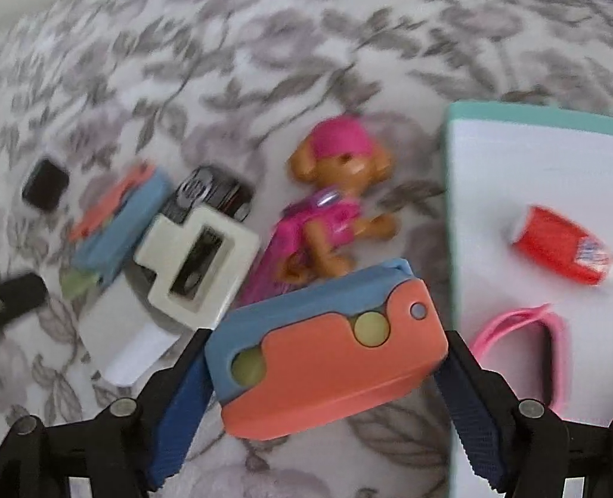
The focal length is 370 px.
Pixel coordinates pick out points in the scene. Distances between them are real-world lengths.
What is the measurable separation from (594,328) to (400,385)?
12.7cm

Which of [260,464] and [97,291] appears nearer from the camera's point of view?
[260,464]

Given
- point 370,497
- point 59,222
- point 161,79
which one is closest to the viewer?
point 370,497

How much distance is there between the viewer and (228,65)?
0.236 meters

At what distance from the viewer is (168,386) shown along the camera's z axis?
0.086 meters

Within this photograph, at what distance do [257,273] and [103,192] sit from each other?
0.458 ft

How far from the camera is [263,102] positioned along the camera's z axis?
0.717ft

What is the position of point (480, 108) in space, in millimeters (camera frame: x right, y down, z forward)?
(89, -71, 163)

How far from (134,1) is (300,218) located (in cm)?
36.1

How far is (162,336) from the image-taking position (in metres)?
0.159

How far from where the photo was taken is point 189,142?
21.8 centimetres

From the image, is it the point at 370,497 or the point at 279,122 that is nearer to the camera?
the point at 370,497

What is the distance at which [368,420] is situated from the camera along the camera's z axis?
152mm

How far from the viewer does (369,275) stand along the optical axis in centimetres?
10.8

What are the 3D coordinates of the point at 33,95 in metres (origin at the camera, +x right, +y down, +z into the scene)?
(-0.297, -0.161, 0.286)

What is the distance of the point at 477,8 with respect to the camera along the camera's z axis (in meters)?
0.226

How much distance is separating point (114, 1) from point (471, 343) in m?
0.491
